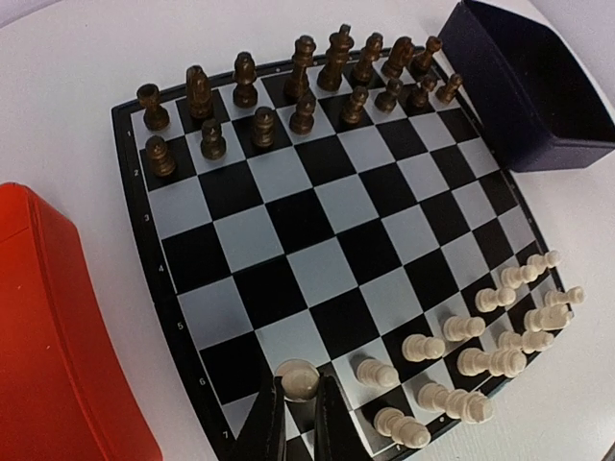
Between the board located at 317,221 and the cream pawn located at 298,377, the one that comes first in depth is the cream pawn.
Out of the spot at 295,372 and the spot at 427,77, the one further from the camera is the spot at 427,77.
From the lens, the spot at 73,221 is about 182 mm away.
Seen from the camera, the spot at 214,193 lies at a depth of 187 mm.
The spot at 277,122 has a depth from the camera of 210 mm.
